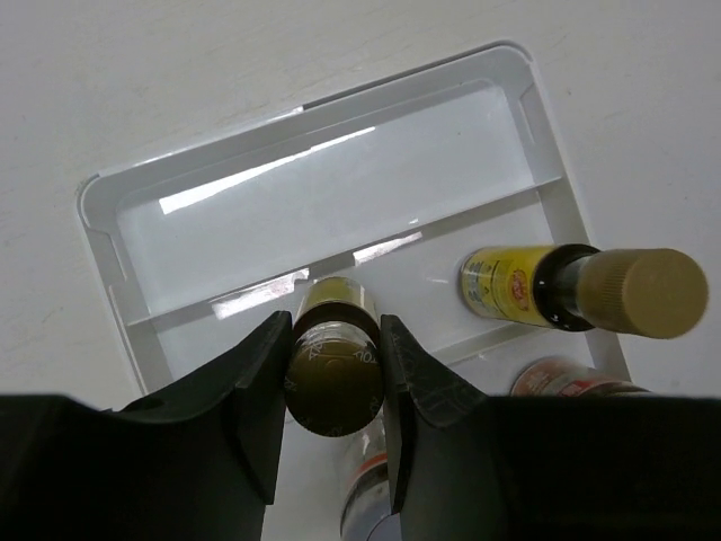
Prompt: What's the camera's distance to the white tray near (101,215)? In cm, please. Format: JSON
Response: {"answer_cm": 25.3}

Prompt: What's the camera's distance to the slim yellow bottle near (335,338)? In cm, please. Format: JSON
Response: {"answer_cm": 11.9}

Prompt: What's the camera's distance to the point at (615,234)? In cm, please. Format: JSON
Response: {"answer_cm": 29.0}

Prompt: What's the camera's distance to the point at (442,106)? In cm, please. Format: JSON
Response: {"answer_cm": 28.1}

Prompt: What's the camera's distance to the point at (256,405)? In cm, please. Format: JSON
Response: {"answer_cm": 9.9}

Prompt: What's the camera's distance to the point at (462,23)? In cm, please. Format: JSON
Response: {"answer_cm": 28.8}

